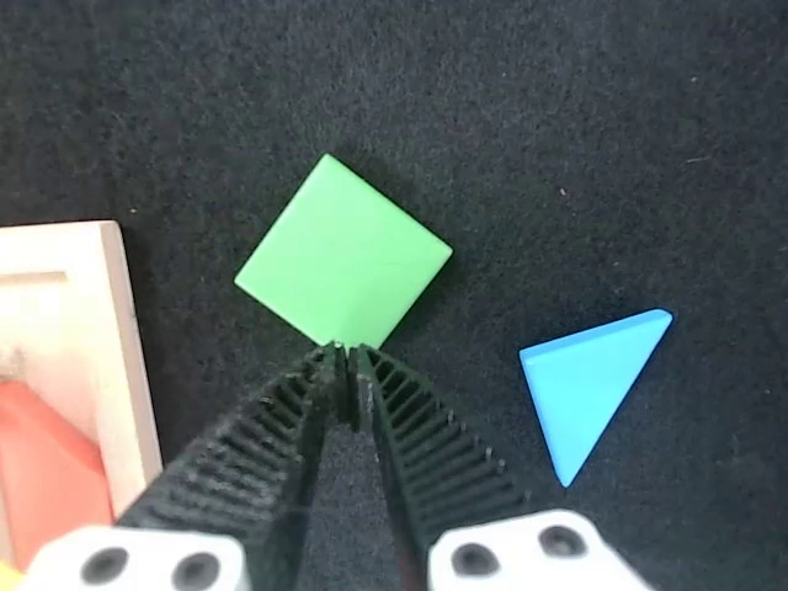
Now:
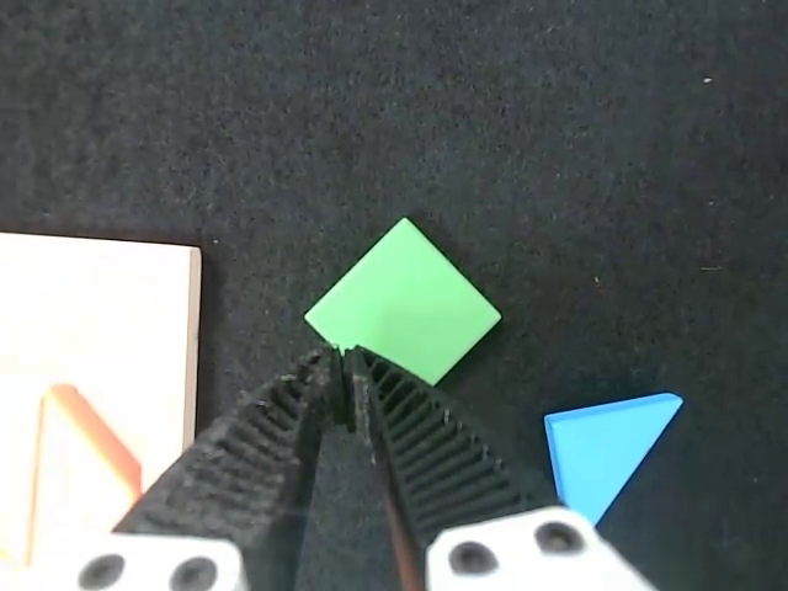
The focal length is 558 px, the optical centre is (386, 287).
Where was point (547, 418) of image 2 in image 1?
[523, 352]
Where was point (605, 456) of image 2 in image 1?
[587, 387]
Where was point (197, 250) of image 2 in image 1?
[113, 224]
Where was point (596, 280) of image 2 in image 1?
[562, 192]
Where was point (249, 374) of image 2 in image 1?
[195, 346]
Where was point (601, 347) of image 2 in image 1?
[575, 268]
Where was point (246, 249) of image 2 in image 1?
[166, 214]
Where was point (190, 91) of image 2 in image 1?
[69, 44]
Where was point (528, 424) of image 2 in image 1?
[503, 361]
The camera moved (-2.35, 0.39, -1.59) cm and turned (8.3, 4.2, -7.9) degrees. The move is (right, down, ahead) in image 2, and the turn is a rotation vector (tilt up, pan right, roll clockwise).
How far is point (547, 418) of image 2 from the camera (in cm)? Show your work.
In image 1: (523, 352)
Lens distortion: small
Corrected for the turn = (523, 352) rotated by (-8.3, -4.2, 7.9) degrees = (468, 450)
Disparity in x = 468 − 547 = -79 px
Pixels from centre = 468 − 386 = 82 px
Depth = (focal length × move right − pixels from centre × move ahead) ÷ disparity = (558 × (-2.35) − 82 × (-1.59)) ÷ (-79) = (-1311.3 − (-130.38)) ÷ (-79) = -1180.92 ÷ (-79) = 14.9 cm
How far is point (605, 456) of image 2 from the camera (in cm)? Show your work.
In image 1: (587, 387)
Lens distortion: small
Corrected for the turn = (587, 387) rotated by (-8.3, -4.2, 7.9) degrees = (528, 495)
Disparity in x = 528 − 605 = -77 px
Pixels from centre = 528 − 386 = 142 px
Depth = (focal length × move right − pixels from centre × move ahead) ÷ disparity = (558 × (-2.35) − 142 × (-1.59)) ÷ (-77) = (-1311.3 − (-225.78)) ÷ (-77) = -1085.52 ÷ (-77) = 14.1 cm
